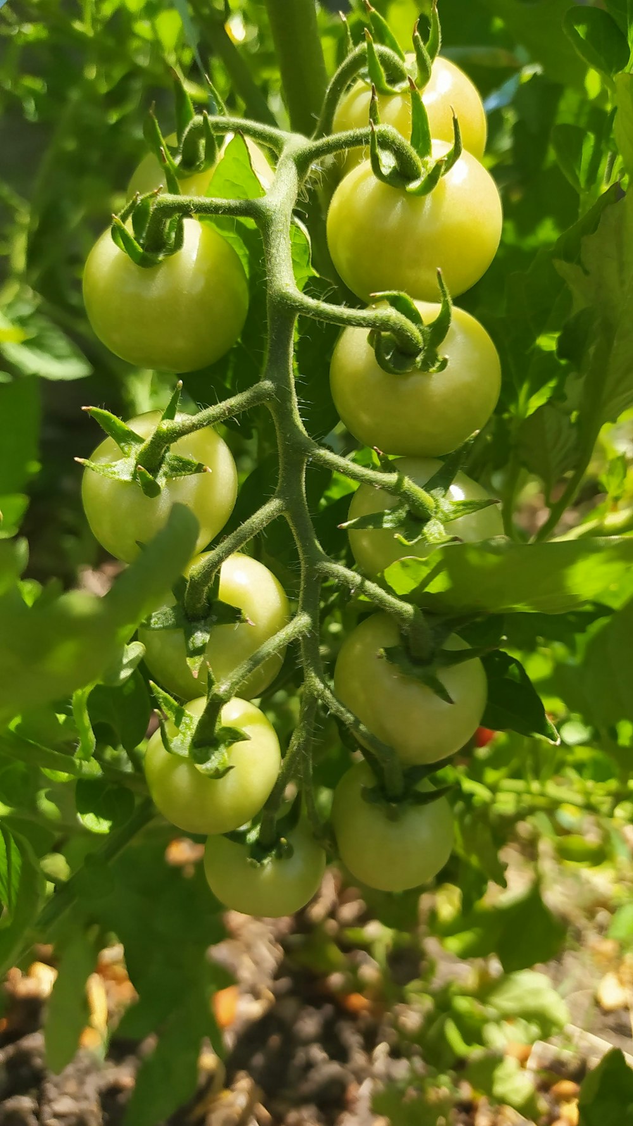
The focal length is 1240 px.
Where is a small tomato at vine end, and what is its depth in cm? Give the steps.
Position in the image: (168, 300)
Edges: (86, 305), (247, 297)
Size in the image = sqrt((247 - 86)^2 + (305 - 297)^2) = 161 px
Real size ≈ 2.9 cm
Distance = focal length * real size / size in the image = 1240 * 2.9 / 161 = 22.3 cm
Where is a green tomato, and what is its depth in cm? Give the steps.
Position in the image: (418, 393)
Edges: (335, 404), (499, 375)
Size in the image = sqrt((499 - 335)^2 + (404 - 375)^2) = 167 px
Real size ≈ 3.0 cm
Distance = focal length * real size / size in the image = 1240 * 3.0 / 167 = 22.3 cm
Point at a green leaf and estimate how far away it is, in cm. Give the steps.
Position in the image: (69, 1000)
Edges: (56, 1073), (82, 927)
Size in the image = sqrt((82 - 56)^2 + (1073 - 927)^2) = 148 px
Real size ≈ 3.4 cm
Distance = focal length * real size / size in the image = 1240 * 3.4 / 148 = 28.5 cm
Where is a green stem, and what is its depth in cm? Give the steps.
Position in the image: (224, 553)
Edges: (185, 607), (277, 497)
Size in the image = sqrt((277 - 185)^2 + (607 - 497)^2) = 143 px
Real size ≈ 2.5 cm
Distance = focal length * real size / size in the image = 1240 * 2.5 / 143 = 21.7 cm
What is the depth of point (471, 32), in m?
0.32
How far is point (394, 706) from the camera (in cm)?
23.4
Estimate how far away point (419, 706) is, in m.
0.23
